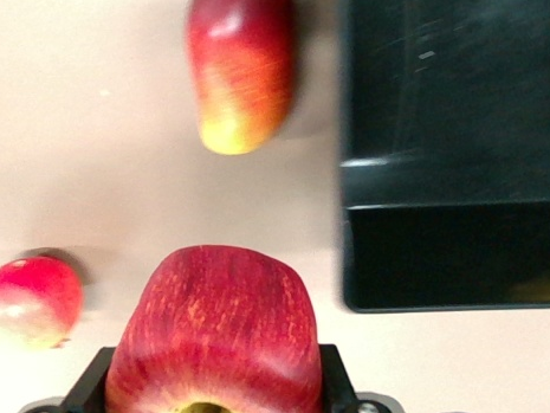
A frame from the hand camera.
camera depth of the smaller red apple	349mm
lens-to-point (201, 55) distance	251mm
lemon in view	no
